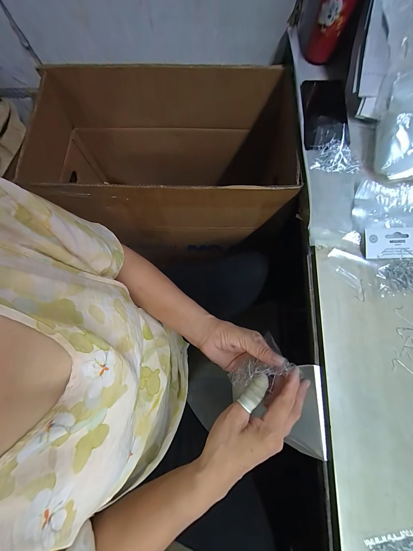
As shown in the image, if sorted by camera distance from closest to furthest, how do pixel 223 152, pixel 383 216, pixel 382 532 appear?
pixel 382 532 < pixel 383 216 < pixel 223 152

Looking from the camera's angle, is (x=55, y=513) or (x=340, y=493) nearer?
(x=55, y=513)

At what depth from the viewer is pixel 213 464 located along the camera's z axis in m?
0.231

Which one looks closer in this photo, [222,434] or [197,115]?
[222,434]

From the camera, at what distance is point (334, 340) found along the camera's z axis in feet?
1.086

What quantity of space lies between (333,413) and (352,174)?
39.7 cm

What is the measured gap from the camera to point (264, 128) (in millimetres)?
659

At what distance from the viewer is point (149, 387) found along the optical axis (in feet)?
1.010

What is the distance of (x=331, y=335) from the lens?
1.095 feet

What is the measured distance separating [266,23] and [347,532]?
91.4 cm

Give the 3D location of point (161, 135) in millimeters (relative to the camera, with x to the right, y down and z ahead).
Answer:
(-141, -441, 697)

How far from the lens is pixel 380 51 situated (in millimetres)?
401

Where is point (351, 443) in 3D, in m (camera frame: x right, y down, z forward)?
(0.192, 0.222, 0.292)

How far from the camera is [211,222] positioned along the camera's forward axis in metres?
0.528

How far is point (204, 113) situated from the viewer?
0.615 m

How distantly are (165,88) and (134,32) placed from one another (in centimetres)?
11.7

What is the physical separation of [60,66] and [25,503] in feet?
2.513

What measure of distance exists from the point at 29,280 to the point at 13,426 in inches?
4.25

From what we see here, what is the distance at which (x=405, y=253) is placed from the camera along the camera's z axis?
1.175 ft

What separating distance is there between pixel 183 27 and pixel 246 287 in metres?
0.606

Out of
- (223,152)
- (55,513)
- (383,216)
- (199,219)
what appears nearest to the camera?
(55,513)

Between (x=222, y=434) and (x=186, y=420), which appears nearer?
(x=222, y=434)

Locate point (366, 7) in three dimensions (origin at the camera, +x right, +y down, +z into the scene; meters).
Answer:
(0.288, -0.481, 0.397)
